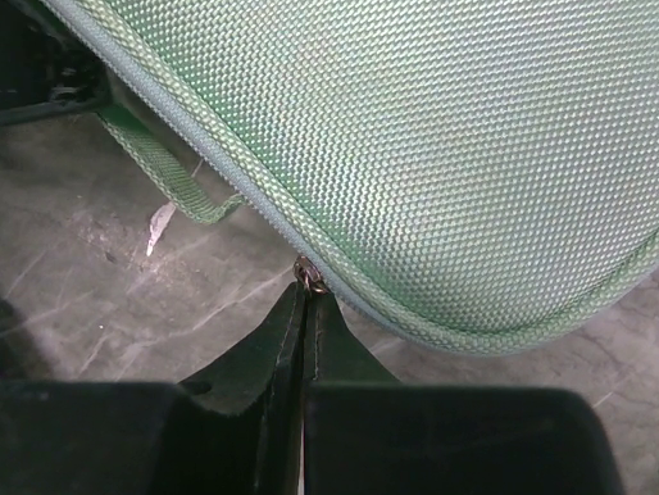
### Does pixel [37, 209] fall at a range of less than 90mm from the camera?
no

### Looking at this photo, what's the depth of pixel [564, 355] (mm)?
approx. 214mm

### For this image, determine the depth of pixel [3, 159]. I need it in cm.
approx. 19.9cm

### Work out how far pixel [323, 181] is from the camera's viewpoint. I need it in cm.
approx. 10.6cm

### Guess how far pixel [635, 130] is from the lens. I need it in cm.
approx. 10.8cm

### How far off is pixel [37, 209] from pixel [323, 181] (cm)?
approx. 15.1cm

